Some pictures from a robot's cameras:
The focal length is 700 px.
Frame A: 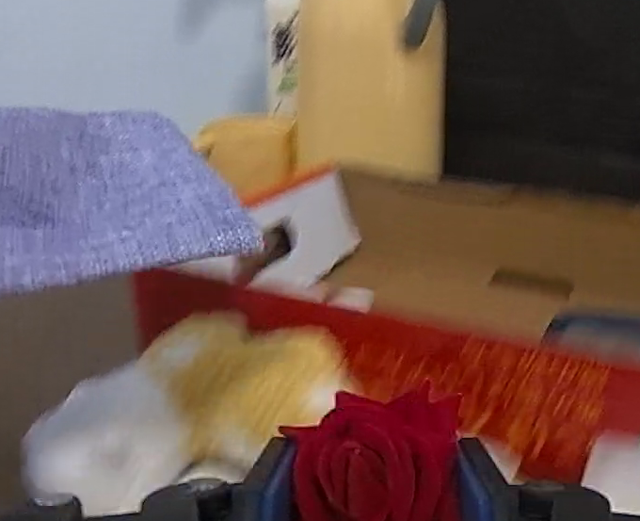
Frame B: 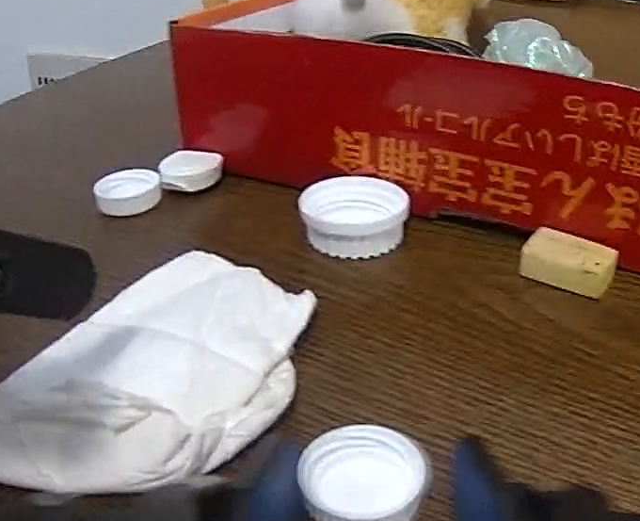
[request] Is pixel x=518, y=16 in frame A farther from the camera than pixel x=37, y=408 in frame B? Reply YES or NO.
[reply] YES
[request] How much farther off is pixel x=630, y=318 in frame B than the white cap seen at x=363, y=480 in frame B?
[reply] 6.5 cm
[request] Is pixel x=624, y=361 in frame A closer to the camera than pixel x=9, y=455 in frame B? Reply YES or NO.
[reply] NO
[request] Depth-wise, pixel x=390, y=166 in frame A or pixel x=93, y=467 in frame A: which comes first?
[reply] pixel x=93, y=467 in frame A
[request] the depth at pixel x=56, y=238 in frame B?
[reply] 28.4 cm
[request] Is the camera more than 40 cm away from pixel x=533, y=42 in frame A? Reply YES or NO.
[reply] YES
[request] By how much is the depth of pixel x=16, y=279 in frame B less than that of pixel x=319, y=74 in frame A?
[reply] 46.5 cm
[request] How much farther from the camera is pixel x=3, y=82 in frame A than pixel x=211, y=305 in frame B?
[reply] 103.1 cm
